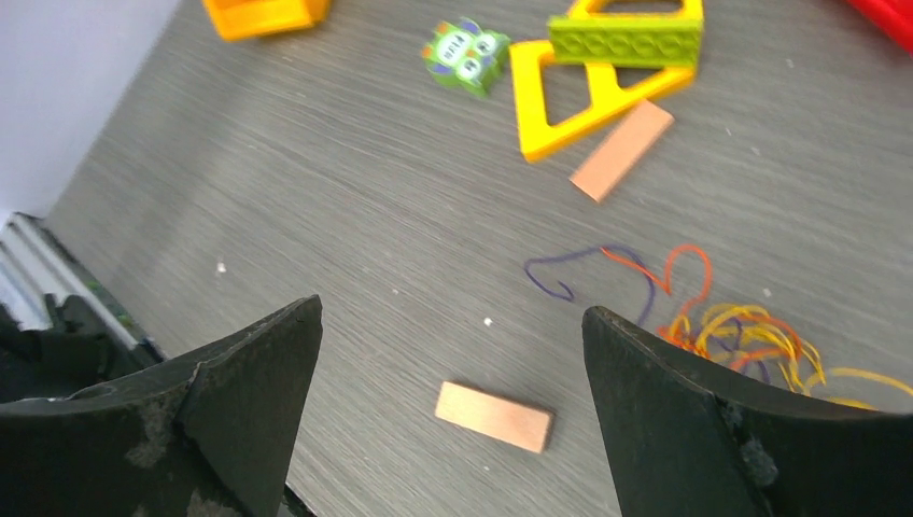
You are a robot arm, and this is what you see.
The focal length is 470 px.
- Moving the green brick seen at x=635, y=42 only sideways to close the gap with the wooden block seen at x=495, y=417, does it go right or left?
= left
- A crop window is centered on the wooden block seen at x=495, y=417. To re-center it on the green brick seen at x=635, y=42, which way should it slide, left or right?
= right
